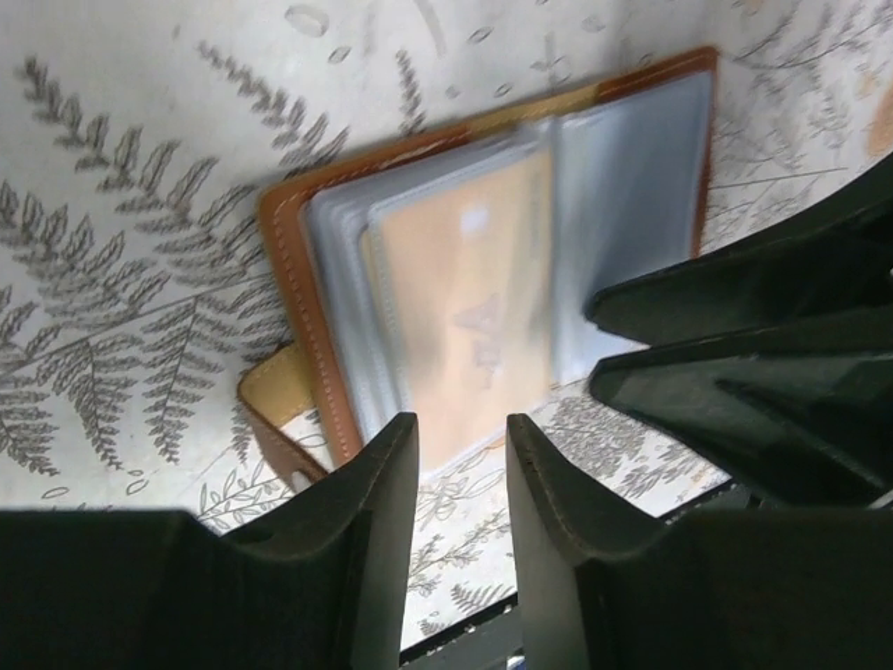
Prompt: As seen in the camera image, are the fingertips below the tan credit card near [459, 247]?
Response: yes

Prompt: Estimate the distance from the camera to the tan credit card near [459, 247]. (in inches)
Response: 6.0 inches

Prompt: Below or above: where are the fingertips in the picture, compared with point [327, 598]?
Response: above

